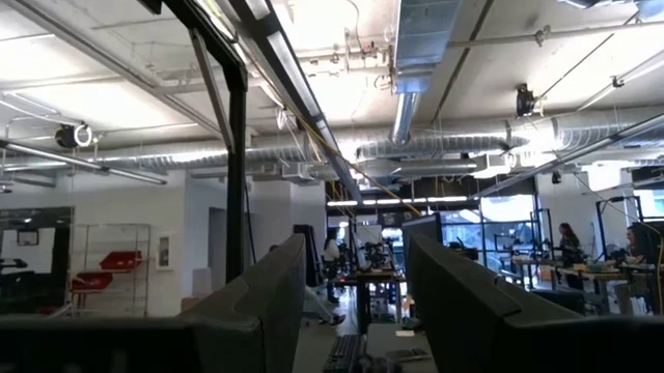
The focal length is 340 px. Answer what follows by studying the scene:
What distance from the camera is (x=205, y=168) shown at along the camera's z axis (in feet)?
16.943

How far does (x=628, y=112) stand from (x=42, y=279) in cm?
847.0

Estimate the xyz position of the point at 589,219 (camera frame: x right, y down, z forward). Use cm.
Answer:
(418.9, 46.4, 535.9)

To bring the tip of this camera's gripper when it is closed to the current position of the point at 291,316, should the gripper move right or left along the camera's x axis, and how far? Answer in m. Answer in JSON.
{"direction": "left", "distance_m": 0.020}

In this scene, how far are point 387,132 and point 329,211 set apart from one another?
1853 mm

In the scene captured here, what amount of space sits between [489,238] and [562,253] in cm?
108.5

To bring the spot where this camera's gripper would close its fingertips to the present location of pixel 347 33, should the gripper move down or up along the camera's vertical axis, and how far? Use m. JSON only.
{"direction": "up", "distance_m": 1.340}

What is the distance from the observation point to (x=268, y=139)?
16.472 feet

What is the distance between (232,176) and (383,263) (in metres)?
3.350

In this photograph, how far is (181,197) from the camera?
5640mm

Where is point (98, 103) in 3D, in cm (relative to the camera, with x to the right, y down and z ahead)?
(-269.7, -102.2, 392.3)

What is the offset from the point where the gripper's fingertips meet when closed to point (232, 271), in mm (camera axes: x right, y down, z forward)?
(-237, 176, 693)

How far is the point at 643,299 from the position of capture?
163.92 inches

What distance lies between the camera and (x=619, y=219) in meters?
5.071

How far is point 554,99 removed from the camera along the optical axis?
4.355 m

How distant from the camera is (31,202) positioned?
17.428 ft

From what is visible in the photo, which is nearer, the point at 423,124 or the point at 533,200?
the point at 423,124

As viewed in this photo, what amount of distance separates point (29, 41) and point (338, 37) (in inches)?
105.32

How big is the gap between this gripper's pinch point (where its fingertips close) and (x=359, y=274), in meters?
3.727

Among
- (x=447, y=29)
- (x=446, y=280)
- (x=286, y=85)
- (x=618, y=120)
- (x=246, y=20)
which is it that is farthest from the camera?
(x=618, y=120)

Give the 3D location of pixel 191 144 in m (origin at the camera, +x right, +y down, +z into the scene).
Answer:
(-1.985, -0.662, 4.886)

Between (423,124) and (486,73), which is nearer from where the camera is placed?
(486,73)

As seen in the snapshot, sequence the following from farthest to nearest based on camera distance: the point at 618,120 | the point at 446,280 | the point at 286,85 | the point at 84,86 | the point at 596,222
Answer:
the point at 596,222 → the point at 618,120 → the point at 84,86 → the point at 286,85 → the point at 446,280

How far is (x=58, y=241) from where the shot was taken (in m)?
5.208

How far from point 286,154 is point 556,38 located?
137.76 inches

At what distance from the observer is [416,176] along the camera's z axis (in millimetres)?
5907
